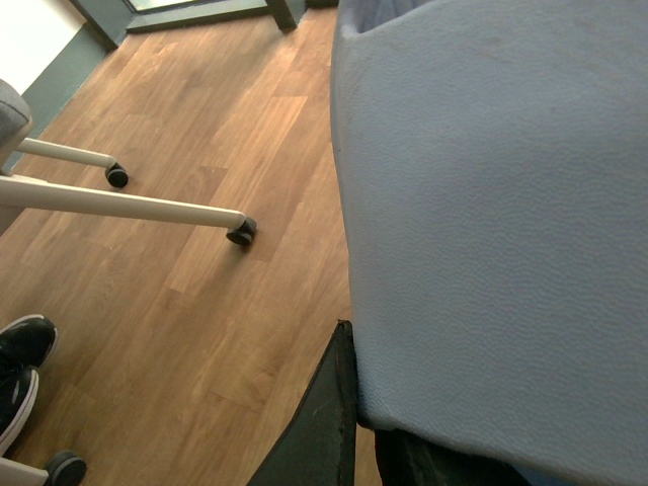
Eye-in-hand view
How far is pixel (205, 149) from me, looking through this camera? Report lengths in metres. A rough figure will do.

0.99 m.

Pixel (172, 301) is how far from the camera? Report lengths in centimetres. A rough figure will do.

78 cm.

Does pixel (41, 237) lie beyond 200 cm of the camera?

No.

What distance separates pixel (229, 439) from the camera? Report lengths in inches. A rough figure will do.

24 in.

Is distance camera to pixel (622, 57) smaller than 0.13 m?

Yes.

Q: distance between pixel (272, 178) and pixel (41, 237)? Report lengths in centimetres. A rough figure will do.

71 cm.

